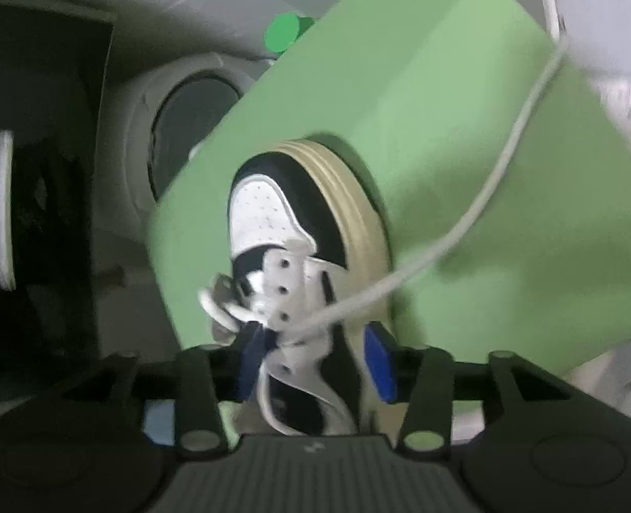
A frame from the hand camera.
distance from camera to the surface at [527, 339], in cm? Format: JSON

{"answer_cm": 21.6}

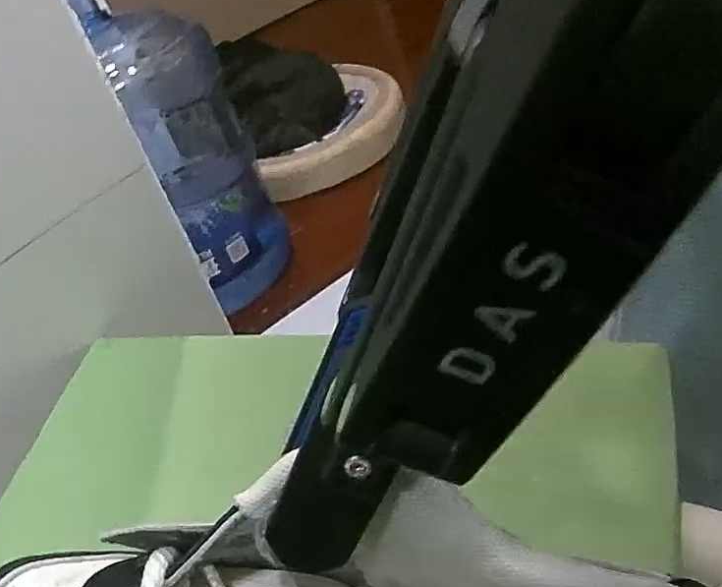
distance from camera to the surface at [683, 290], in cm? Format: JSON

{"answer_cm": 29.0}

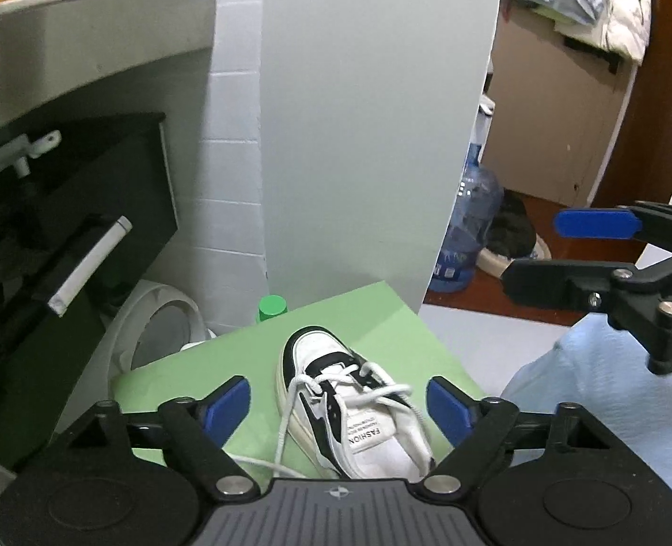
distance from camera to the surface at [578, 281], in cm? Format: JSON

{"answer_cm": 11.0}

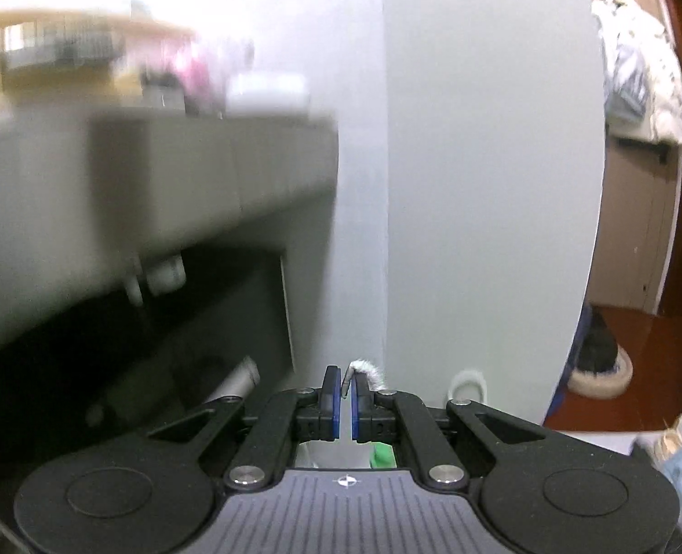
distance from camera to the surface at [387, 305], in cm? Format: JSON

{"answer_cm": 47.4}

